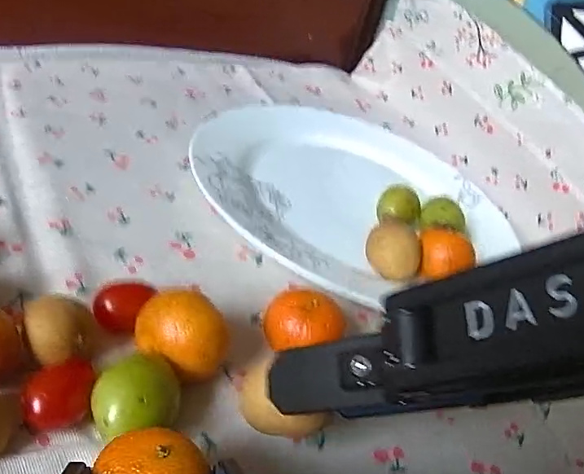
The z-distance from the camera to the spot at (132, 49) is 0.43 meters.
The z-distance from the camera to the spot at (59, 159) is 0.31 meters.
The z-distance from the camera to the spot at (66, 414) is 0.17 meters.
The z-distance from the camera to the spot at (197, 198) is 0.31 meters.
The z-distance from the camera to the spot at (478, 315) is 0.09 meters.
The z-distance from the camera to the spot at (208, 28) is 0.46 meters.
